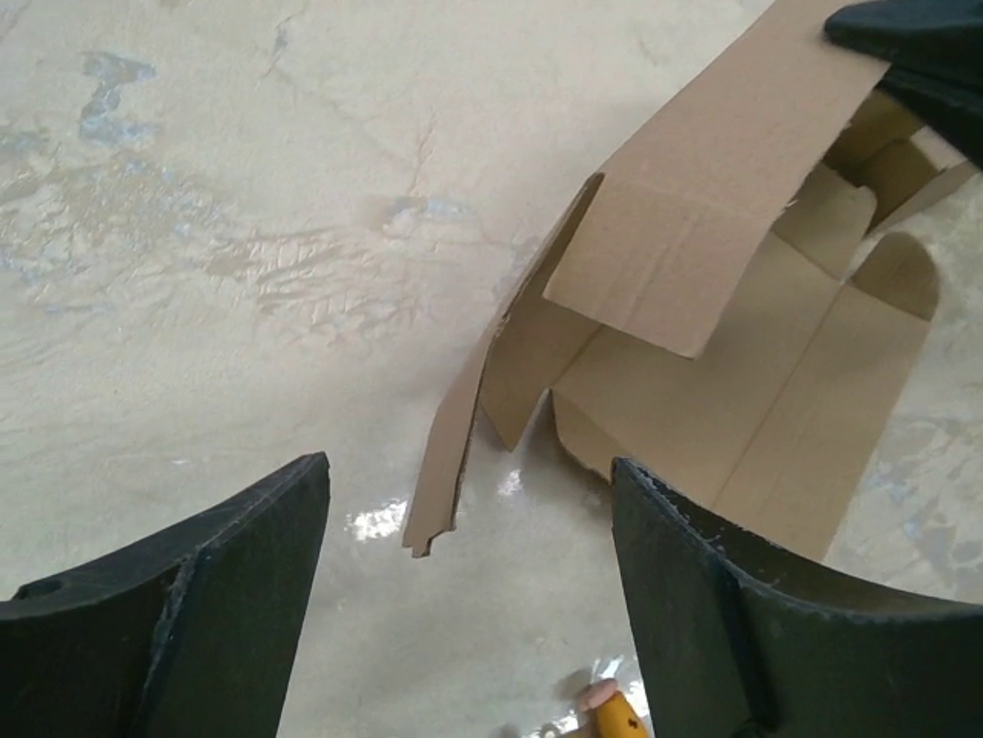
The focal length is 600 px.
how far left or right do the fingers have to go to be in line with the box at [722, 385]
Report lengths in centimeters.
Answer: 11.8 to the right
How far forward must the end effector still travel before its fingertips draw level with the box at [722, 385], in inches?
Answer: 4.4
